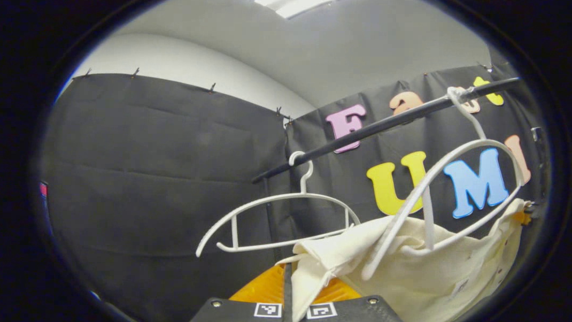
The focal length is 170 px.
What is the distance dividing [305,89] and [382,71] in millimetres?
1222

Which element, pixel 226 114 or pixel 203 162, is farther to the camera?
pixel 226 114

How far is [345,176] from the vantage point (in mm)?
896

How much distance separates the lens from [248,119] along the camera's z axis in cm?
116.3

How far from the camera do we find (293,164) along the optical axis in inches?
13.51

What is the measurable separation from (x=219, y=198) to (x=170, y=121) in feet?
1.780

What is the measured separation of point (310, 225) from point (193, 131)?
0.859m

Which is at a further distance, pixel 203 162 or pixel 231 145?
pixel 231 145

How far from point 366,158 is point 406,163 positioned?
8.89 inches

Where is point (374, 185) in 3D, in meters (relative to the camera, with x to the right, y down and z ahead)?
(0.444, 0.135, 0.767)

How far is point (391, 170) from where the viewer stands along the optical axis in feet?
2.399

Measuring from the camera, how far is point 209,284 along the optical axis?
48.9cm

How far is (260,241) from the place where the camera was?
2.448 feet

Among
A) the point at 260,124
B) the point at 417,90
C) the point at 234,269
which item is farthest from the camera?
the point at 260,124

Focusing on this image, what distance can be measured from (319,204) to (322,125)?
2.063ft

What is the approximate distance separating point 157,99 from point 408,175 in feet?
4.635

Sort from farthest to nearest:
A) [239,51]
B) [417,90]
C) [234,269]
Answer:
1. [239,51]
2. [417,90]
3. [234,269]

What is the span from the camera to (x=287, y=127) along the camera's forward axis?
138.4cm

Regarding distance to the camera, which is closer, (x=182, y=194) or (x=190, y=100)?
(x=182, y=194)

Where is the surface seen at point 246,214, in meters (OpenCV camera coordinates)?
(-0.199, 0.297, 0.786)

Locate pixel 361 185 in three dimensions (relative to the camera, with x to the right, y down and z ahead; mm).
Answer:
(389, 141, 815)

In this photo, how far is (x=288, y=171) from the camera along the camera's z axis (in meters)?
1.131

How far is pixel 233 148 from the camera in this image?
946 mm
